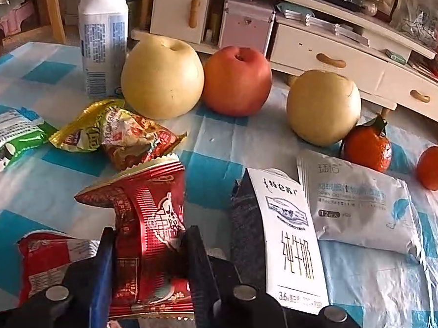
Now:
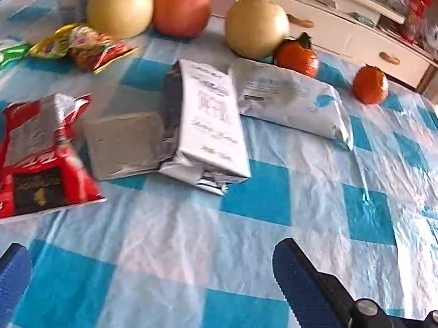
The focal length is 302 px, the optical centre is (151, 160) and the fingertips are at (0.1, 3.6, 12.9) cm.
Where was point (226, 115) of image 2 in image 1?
[310, 263]
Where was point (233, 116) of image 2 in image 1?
[315, 259]
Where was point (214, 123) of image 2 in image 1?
[300, 286]
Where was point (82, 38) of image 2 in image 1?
[118, 131]
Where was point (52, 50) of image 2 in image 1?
[79, 143]
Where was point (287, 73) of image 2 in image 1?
[362, 173]
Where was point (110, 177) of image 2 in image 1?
out of view
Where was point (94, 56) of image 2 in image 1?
[135, 156]
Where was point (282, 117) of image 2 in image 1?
[360, 239]
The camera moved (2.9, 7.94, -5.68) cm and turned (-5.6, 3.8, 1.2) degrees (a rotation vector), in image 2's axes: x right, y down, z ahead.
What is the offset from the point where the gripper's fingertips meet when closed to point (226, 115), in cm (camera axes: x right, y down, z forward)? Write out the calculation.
Match in image 1: (310, 263)
Lens distortion: too large to triangulate
Estimated depth ≈ 22.5 cm
Right of the camera ≈ 5.8 cm
Down from the camera ≈ -3.5 cm
Offset = (right, down, depth) - fingertips = (5.8, -3.5, 22.5) - (0.1, 3.6, 12.9) = (5.7, -7.1, 9.6) cm
Between the fingers? no
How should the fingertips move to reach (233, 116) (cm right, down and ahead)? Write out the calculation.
Match in image 1: (315, 259)
Lens distortion: too large to triangulate
Estimated depth ≈ 22.8 cm
Right of the camera ≈ 6.4 cm
Down from the camera ≈ -3.4 cm
Offset = (right, down, depth) - fingertips = (6.4, -3.4, 22.8) - (0.1, 3.6, 12.9) = (6.3, -7.0, 9.9) cm
Between the fingers? no
